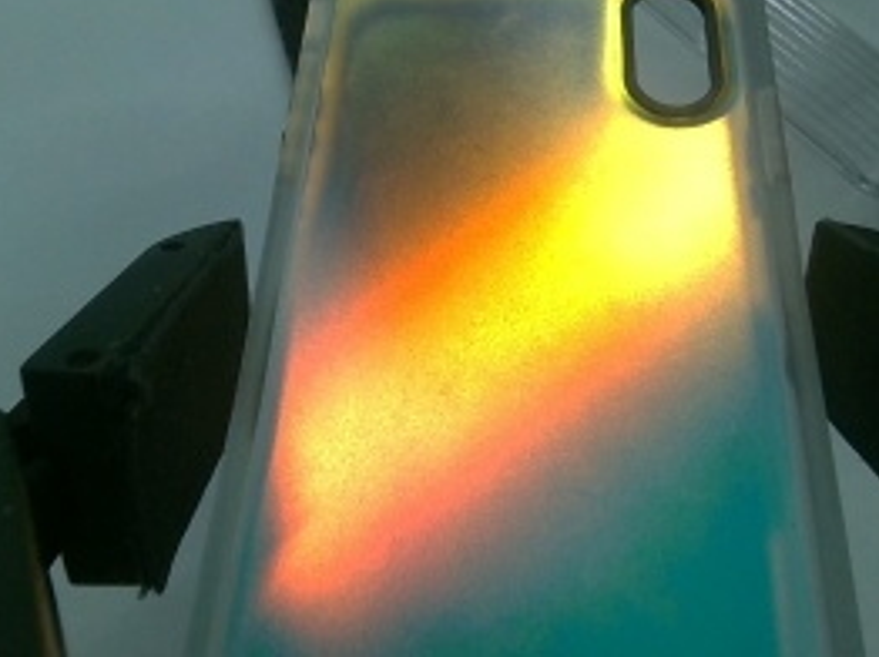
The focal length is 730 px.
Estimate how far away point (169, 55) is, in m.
0.219
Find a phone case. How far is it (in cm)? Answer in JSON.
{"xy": [531, 481], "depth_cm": 7.9}
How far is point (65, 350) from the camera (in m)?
0.068
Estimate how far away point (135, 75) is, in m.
0.211
